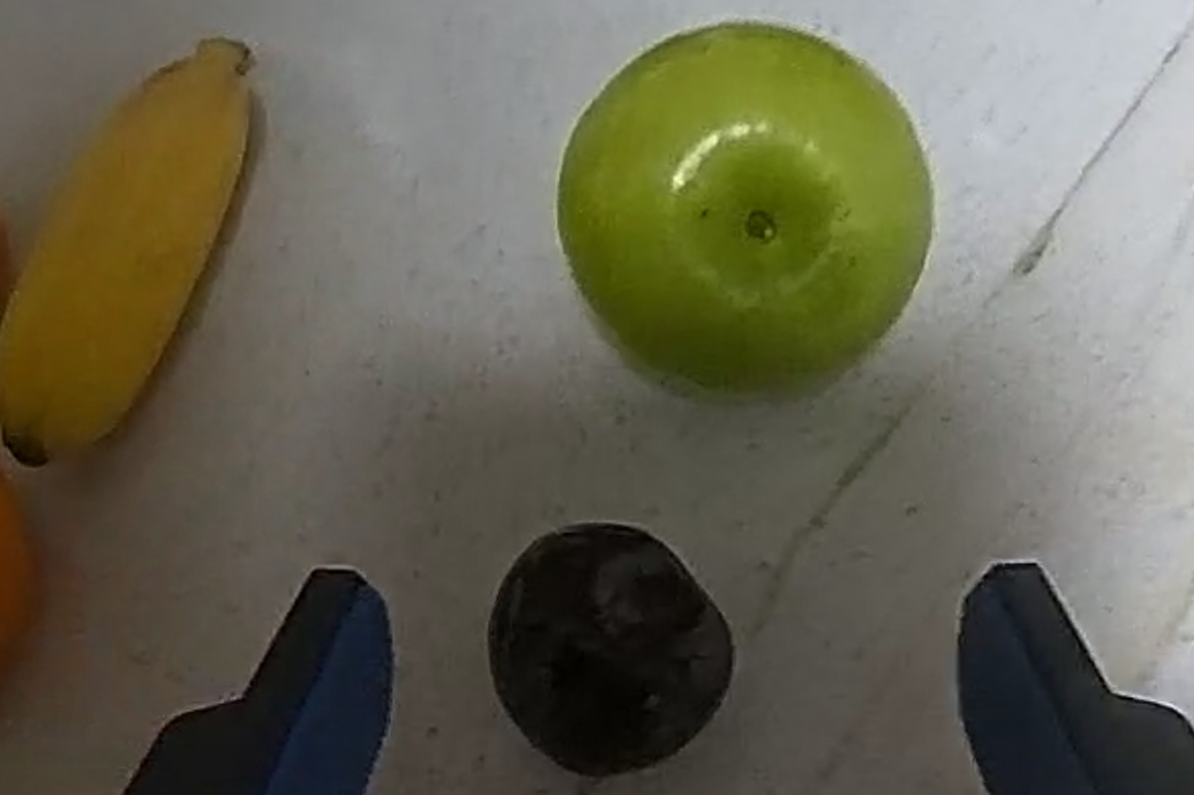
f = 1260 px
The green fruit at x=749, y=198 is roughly 4.9 cm across.
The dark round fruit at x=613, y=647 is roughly 2.9 cm across.
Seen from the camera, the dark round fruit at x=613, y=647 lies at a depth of 13.8 cm.
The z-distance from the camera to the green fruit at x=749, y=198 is 15.8 cm.
